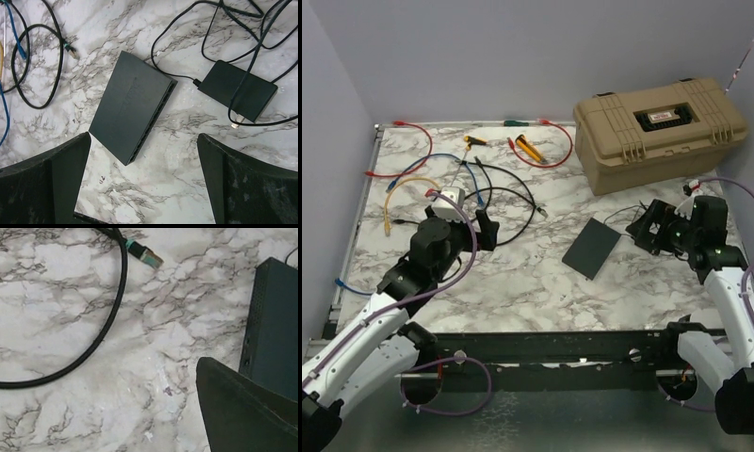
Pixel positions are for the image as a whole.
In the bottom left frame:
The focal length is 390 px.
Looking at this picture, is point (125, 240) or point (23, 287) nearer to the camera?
point (23, 287)

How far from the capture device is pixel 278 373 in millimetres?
398

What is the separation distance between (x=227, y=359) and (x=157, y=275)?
0.112m

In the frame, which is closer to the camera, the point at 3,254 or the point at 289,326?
the point at 3,254

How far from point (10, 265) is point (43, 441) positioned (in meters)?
0.165

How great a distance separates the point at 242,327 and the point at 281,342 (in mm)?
42

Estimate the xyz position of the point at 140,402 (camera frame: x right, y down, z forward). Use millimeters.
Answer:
(-9, 57, 360)

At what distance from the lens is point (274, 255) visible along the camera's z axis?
0.488 metres

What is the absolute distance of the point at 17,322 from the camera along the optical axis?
1.112 feet

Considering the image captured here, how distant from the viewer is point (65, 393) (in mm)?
336

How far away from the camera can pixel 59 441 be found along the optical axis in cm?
32.2

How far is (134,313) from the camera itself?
38.7cm

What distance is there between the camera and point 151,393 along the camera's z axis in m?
0.367

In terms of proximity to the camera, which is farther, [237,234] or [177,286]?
[237,234]

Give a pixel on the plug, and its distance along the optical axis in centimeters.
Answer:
(146, 255), 40.1 centimeters

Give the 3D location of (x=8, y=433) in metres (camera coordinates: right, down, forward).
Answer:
(-0.114, 0.076, 0.308)

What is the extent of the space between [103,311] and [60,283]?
0.164ft

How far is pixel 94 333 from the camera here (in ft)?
1.195
